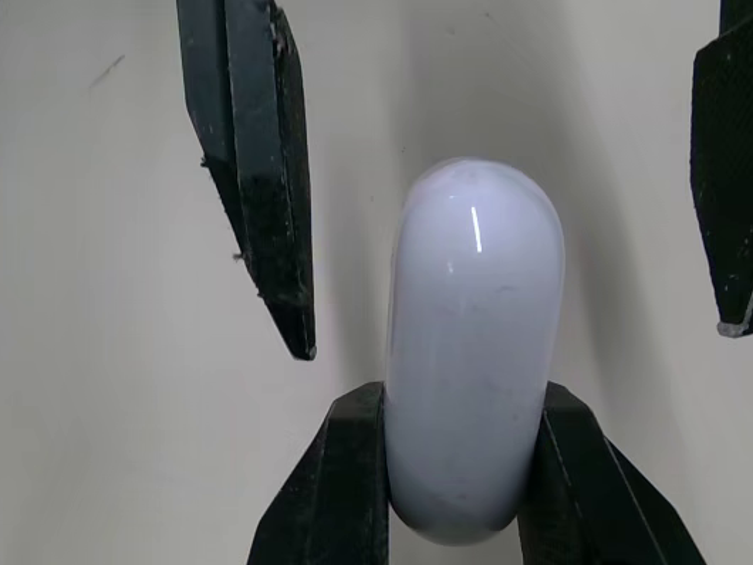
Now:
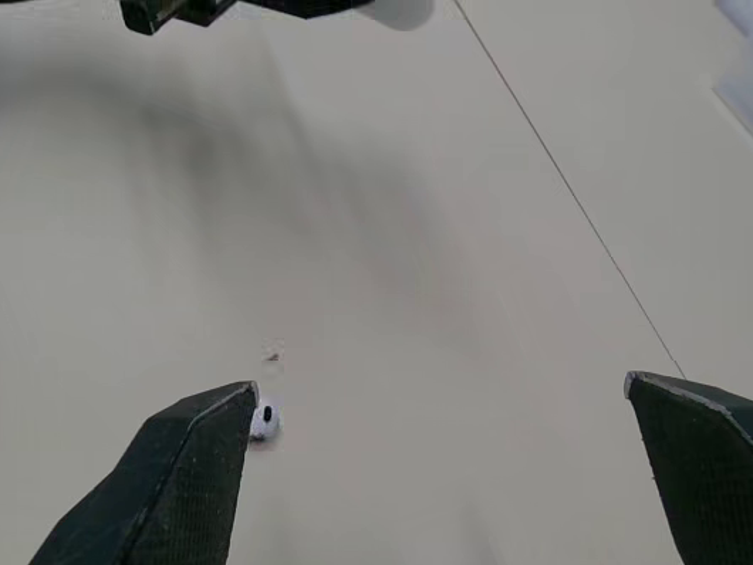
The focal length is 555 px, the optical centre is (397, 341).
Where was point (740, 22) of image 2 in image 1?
out of view
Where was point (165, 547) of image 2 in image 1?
on the gripper
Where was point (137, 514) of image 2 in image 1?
on the gripper
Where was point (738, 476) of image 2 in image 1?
on the gripper
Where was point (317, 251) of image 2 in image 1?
[552, 171]
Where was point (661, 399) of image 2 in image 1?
on the gripper
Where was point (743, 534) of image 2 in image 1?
on the gripper
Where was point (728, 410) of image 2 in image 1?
on the gripper
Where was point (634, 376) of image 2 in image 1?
on the gripper
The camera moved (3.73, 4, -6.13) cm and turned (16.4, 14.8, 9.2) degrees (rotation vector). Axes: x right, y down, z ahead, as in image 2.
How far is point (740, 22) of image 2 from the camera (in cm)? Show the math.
In image 1: out of view, so can't triangulate
Depth ≈ 61.8 cm
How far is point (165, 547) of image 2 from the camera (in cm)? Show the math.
In image 1: it moves with the camera, so can't triangulate
Depth ≈ 6.4 cm
